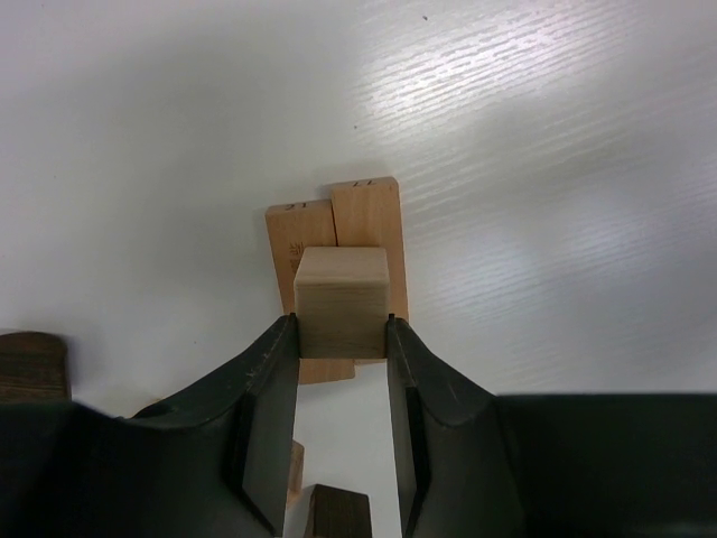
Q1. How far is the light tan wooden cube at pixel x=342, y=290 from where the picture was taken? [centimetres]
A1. 13.5cm

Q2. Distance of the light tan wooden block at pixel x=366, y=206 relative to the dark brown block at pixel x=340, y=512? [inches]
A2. 6.0in

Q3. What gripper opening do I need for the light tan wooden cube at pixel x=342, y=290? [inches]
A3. 1.1in

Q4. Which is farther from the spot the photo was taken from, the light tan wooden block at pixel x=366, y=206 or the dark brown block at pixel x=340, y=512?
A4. the dark brown block

